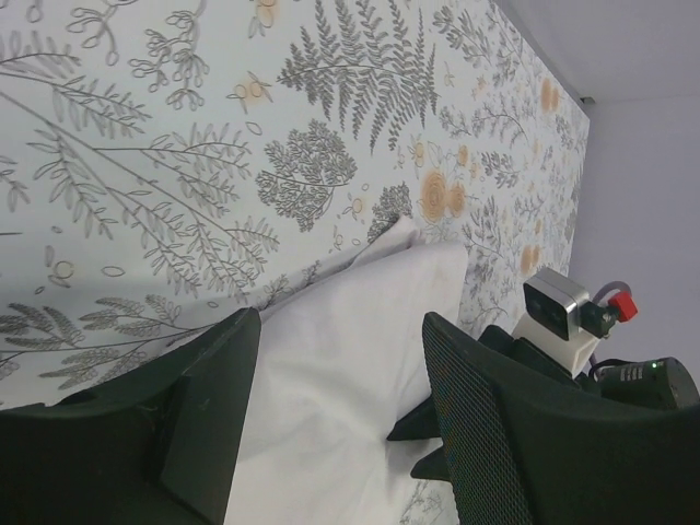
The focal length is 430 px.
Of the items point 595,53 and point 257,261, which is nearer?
point 257,261

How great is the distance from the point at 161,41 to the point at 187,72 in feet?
0.05

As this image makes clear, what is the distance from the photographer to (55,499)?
0.05 m

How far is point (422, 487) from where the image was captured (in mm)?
397

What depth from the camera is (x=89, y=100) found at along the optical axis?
5.73 inches

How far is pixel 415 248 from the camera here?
0.29m

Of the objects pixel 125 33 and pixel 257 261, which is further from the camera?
pixel 257 261

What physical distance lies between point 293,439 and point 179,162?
0.474 feet

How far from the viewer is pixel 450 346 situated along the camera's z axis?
0.361ft

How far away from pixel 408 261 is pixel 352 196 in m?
0.06

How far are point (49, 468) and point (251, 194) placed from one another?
0.17m

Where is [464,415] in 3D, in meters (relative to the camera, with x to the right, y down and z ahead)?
(0.028, 0.034, 0.097)

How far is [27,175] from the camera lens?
0.444ft

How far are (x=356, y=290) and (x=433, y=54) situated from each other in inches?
7.49

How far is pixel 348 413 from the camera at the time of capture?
0.831 ft

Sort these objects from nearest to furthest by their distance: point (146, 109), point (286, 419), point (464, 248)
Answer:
1. point (146, 109)
2. point (286, 419)
3. point (464, 248)

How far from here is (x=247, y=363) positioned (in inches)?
5.28

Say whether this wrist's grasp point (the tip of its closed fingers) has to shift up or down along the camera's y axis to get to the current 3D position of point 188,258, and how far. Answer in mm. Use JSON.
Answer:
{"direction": "up", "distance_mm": 21}

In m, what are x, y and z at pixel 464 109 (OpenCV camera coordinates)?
(0.103, -0.131, 0.358)

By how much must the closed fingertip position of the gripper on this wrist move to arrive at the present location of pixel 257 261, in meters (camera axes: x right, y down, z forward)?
(-0.040, -0.020, 0.063)

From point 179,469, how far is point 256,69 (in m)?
0.17

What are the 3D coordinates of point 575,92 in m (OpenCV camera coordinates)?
(0.363, -0.270, 0.658)

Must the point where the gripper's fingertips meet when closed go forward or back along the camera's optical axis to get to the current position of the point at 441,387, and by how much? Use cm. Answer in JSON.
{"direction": "back", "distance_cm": 3.1}

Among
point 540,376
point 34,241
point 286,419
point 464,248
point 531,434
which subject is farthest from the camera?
point 464,248

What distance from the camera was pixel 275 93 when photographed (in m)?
0.21

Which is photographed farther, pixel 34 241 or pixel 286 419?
pixel 286 419

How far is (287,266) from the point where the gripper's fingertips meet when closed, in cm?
8.5
